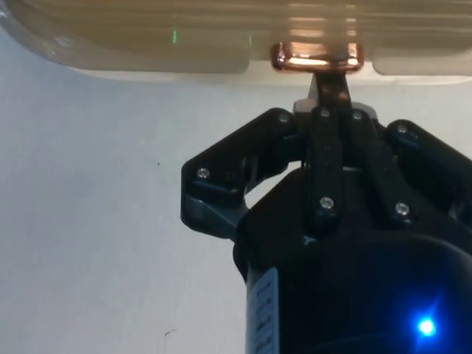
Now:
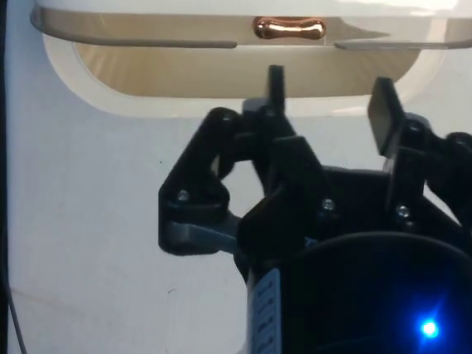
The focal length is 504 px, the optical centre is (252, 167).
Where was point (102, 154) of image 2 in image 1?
[83, 150]
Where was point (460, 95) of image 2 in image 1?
out of view
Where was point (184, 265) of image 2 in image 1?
[184, 300]
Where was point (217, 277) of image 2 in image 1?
[226, 316]
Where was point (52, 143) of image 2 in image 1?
[20, 134]
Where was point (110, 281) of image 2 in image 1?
[92, 317]
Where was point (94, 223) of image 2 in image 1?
[72, 242]
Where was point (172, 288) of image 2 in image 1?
[169, 329]
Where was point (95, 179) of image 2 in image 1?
[74, 183]
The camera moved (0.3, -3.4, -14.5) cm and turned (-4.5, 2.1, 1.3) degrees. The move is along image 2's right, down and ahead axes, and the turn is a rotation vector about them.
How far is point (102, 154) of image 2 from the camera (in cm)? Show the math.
Match in image 1: (83, 150)
Lens distortion: small
With the camera's turn undone = (83, 150) rotated by (4.5, -2.1, -1.3) degrees = (60, 114)
Parallax in x = 60 - 102 = -42 px
Pixels from centre = 60 - 252 = -192 px
Depth = (focal length × move right - pixels from centre × move ahead) / parallax = (504 × 0.3 - (-192) × (-14.5)) / (-42) = (151.2 - 2784) / (-42) = -2632.8 / (-42) = 62.7 cm
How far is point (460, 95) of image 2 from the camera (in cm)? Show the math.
Match in image 1: out of view, so can't triangulate
Depth by eye ≈ 64.3 cm
